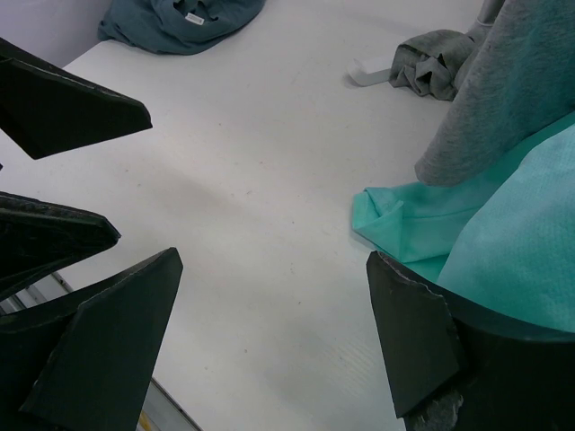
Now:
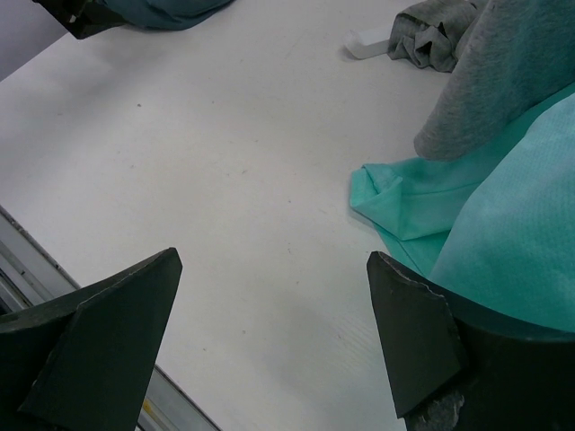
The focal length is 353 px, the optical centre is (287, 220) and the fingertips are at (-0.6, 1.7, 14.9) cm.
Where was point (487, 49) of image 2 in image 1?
[484, 84]
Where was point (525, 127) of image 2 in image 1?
[519, 159]
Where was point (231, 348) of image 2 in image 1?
[232, 367]
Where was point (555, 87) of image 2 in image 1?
[550, 119]
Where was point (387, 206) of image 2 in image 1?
[389, 229]
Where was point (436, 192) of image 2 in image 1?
[436, 216]
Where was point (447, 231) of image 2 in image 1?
[446, 254]
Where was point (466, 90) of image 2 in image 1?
[465, 121]
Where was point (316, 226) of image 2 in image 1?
[318, 247]
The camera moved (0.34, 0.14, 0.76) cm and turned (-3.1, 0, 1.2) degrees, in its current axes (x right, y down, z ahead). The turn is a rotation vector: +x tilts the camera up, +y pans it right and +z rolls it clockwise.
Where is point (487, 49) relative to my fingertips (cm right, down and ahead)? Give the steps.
Match in image 1: (484, 84)
Lens distortion: small
With the camera's turn undone = (484, 84) rotated by (3.1, 0, -1.2) degrees = (485, 57)
Disparity in y = 57 - 49 = 8 px, too small to triangulate
Depth by eye ≈ 19.6 cm
Right of the camera ≈ 11.3 cm
Down from the camera ≈ -9.6 cm
From the fingertips = (right, down, depth) - fingertips = (11.3, -9.6, 19.6) - (-0.6, 1.7, 14.9) = (11.9, -11.3, 4.7) cm
Between the fingers? no
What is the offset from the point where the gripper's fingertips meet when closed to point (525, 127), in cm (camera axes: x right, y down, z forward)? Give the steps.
Match in image 1: (519, 159)
Lens distortion: small
With the camera's turn undone = (519, 159) rotated by (3.1, 0, -1.2) degrees = (520, 134)
Disparity in y = 134 - 127 = 7 px, too small to triangulate
Depth by eye ≈ 29.1 cm
Right of the camera ≈ 19.9 cm
Down from the camera ≈ -7.8 cm
From the fingertips = (right, down, depth) - fingertips = (19.9, -7.8, 29.1) - (-0.6, 1.7, 14.9) = (20.5, -9.5, 14.2) cm
Between the fingers? no
